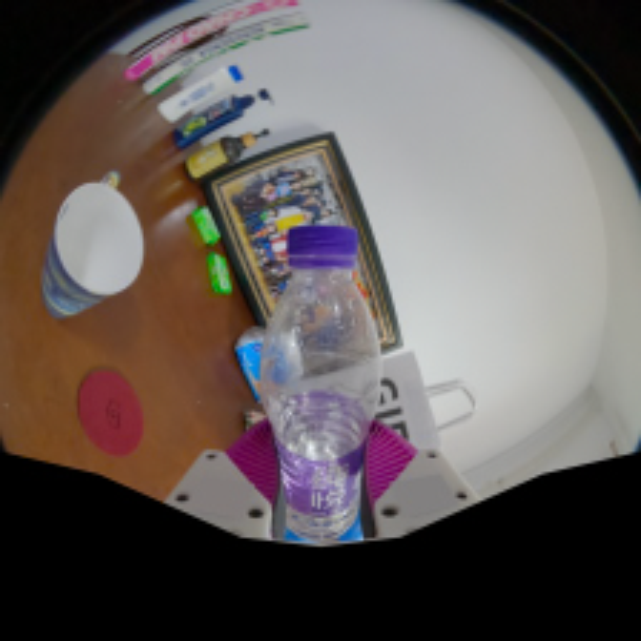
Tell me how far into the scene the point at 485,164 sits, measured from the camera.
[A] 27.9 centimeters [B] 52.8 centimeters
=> B
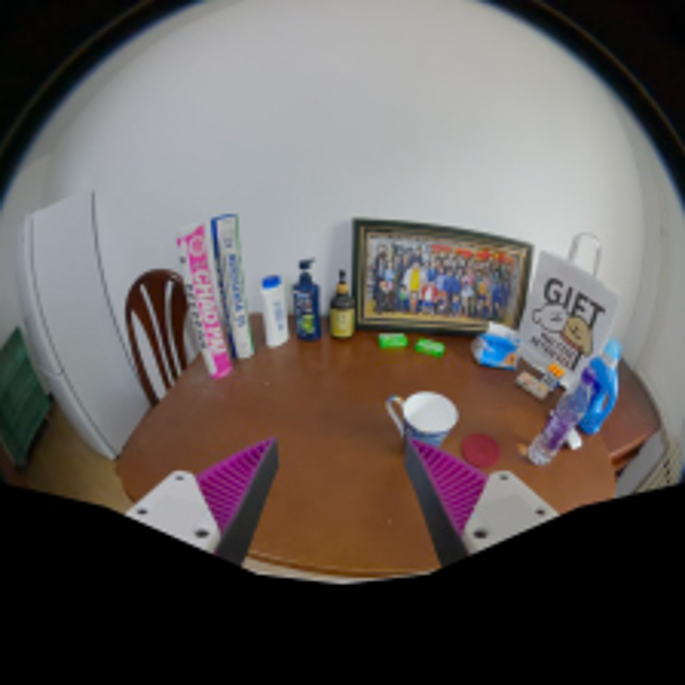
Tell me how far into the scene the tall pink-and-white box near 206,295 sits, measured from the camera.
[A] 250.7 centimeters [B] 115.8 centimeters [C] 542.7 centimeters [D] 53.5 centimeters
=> D
